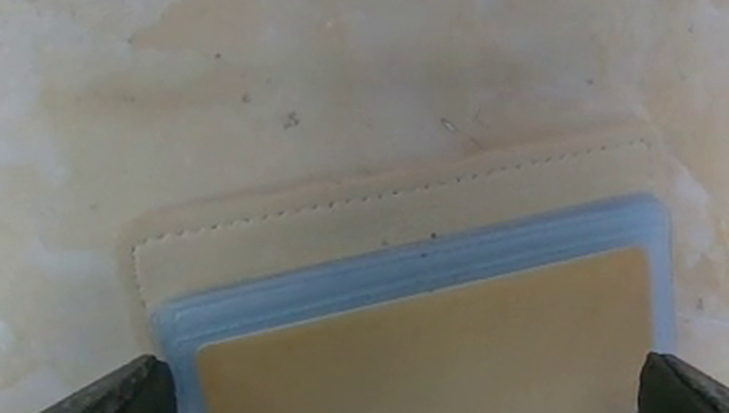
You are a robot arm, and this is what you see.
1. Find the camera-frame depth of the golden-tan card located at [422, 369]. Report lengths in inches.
Approximately 6.3in.
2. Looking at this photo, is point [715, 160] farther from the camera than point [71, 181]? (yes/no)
Yes.
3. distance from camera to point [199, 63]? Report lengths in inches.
Approximately 6.1in.
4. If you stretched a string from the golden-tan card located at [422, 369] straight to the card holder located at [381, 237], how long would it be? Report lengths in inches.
Approximately 1.0in.
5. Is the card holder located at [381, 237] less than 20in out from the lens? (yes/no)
Yes.
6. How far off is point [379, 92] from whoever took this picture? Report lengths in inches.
Approximately 6.4in.
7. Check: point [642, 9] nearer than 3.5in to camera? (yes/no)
No.
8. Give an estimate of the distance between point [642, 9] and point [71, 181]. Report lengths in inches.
Approximately 4.4in.
